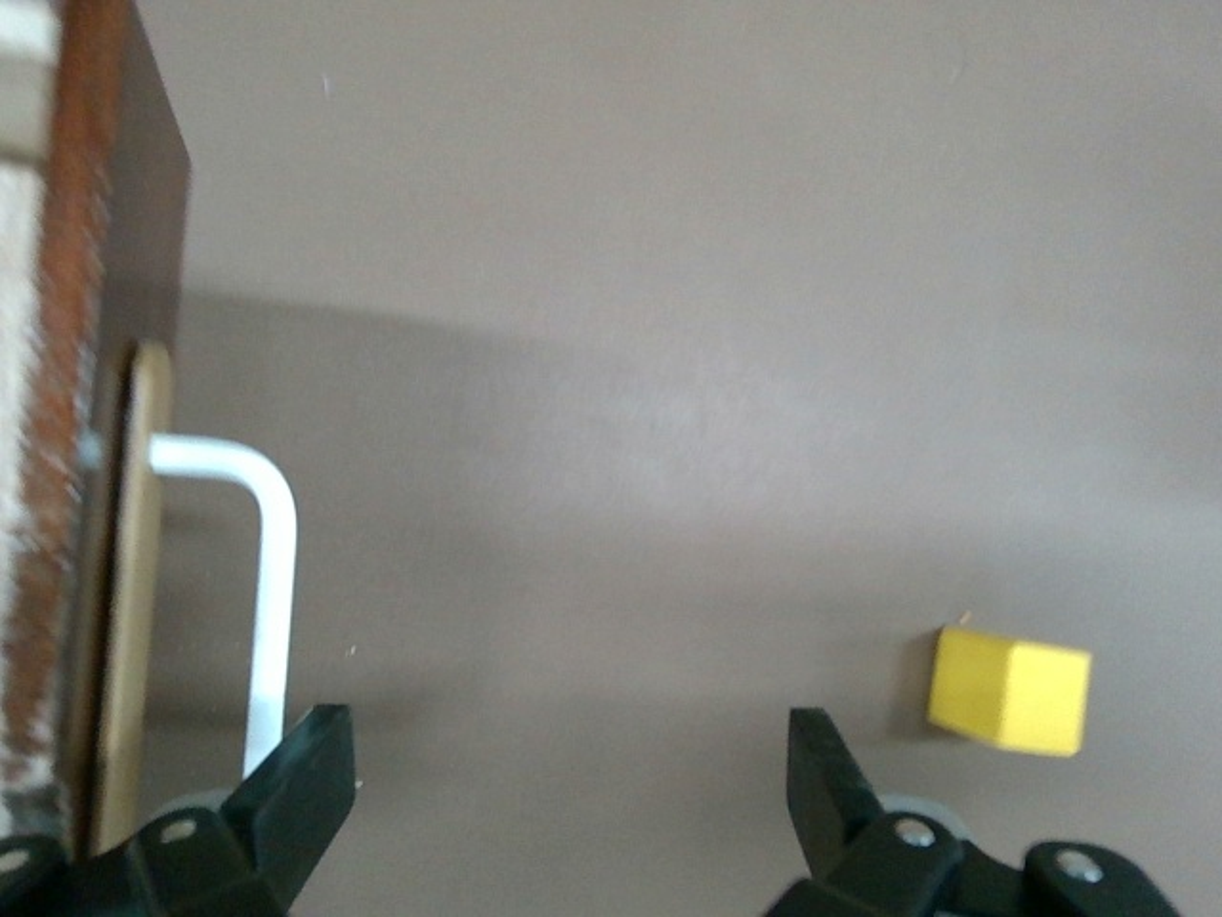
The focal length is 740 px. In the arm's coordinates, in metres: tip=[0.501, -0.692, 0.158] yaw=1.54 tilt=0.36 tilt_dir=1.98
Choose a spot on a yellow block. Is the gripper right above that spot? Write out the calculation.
Yellow block: pixel (1007, 692)
Where the gripper would land: (473, 634)
Offset right in the image ≈ 0.237 m
Offset up in the image ≈ -0.036 m
Image right, in the arm's axes = (cos(yaw), sin(yaw)) = (cos(1.54), sin(1.54)) = (0.031, 1.000)
Image up, in the arm's axes = (-sin(yaw), cos(yaw)) = (-1.000, 0.031)
Move = offset right × image right + offset up × image up = 0.237 × (0.031, 1.000) + (-0.036) × (-1.000, 0.031) = (0.043, 0.236) m
Target = tip + move = (0.501, -0.692) + (0.043, 0.236) = (0.544, -0.456) m
Distance to move = √(0.043² + 0.236²) = 0.240 m
Lined up (within 0.02 m)? 0.240 ≥ 0.02, so no
